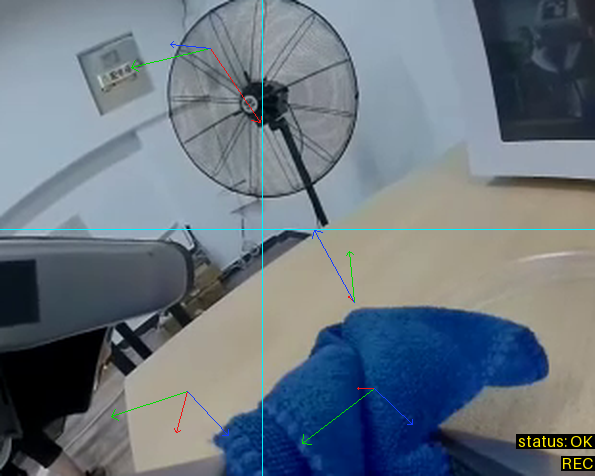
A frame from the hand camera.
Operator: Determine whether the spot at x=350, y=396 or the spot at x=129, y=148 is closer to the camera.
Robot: spot at x=350, y=396
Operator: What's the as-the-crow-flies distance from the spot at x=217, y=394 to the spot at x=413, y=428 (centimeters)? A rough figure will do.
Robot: 16
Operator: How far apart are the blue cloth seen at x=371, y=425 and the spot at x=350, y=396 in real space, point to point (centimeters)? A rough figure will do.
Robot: 1
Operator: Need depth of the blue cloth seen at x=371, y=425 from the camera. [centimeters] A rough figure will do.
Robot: 8
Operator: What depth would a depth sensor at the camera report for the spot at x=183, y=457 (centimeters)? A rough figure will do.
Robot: 16
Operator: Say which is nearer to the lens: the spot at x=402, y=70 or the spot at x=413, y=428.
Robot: spot at x=413, y=428
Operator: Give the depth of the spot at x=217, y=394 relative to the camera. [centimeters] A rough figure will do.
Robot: 20
